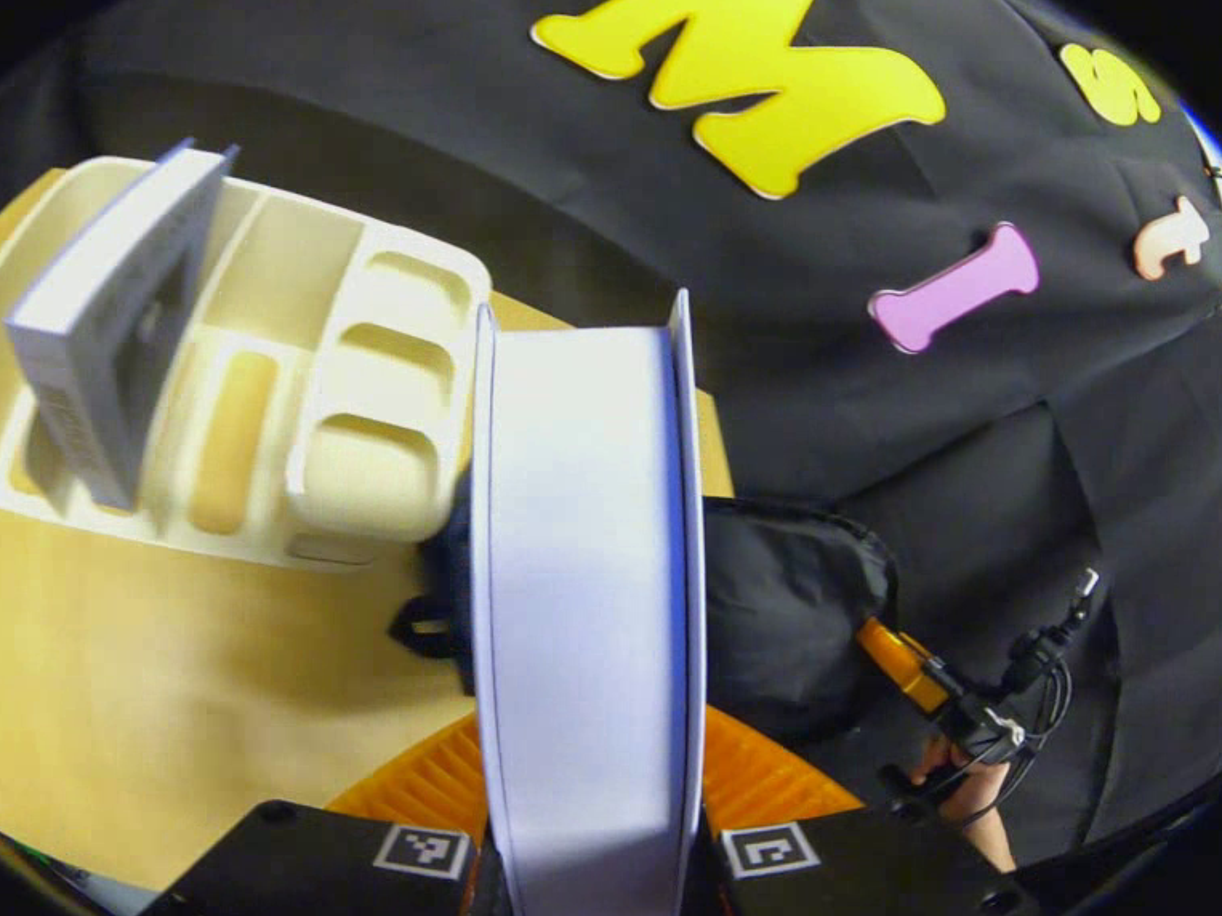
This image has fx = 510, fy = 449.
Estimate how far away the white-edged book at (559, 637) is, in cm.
8.9
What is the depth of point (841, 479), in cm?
79.2
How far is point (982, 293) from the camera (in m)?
0.48
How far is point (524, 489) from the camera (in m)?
0.09
